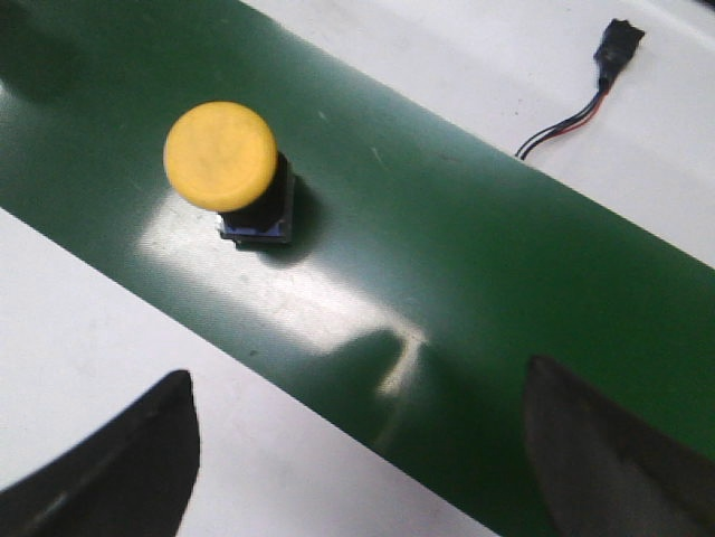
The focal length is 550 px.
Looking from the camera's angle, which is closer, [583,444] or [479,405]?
[583,444]

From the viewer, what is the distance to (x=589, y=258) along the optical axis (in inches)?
9.70

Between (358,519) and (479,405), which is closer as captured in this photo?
(479,405)

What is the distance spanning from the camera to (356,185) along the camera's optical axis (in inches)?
10.07

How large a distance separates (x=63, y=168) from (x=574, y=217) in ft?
0.781

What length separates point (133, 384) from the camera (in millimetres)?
313

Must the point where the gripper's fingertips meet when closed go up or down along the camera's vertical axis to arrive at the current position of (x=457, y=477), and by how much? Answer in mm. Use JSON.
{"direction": "down", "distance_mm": 62}

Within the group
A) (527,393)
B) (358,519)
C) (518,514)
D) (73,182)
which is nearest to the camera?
(527,393)

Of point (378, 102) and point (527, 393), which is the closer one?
point (527, 393)

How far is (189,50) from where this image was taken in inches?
10.60

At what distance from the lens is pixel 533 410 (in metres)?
0.108

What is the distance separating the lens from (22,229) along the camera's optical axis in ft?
1.076

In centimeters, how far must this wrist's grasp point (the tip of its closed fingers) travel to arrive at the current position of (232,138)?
10.8

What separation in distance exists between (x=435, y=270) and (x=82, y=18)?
0.212 meters

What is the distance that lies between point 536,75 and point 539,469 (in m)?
0.282

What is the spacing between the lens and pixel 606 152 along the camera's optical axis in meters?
0.325

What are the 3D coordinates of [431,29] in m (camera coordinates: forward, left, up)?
(0.340, -0.048, 0.139)

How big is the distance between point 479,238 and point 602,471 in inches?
6.80

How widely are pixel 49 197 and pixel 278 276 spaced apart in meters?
0.114

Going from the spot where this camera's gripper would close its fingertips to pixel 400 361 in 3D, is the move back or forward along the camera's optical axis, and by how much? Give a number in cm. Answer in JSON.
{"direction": "forward", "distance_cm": 12.6}

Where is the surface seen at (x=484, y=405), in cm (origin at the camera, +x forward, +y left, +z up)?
(23.9, -5.6, -6.5)

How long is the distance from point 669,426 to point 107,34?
315 mm

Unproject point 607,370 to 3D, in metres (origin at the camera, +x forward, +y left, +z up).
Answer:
(0.239, -0.109, -0.050)

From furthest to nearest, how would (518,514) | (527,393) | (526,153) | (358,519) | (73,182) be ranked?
(526,153) > (358,519) > (73,182) > (518,514) > (527,393)

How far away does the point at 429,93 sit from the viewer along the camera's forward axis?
33.3cm

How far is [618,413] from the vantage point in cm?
8.9

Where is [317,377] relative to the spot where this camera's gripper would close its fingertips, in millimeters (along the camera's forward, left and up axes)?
(126, 19, -22)
